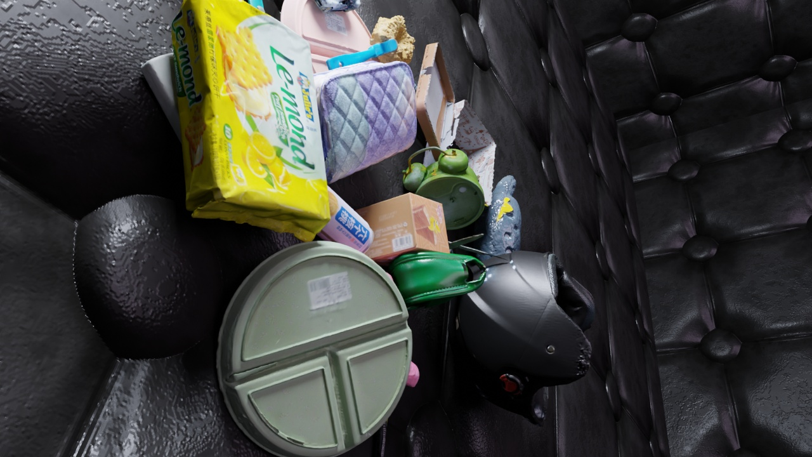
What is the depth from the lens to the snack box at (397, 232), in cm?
81.7
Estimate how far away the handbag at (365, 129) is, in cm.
76.4
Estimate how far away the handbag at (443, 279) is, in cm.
81.0
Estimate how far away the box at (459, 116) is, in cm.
103.2
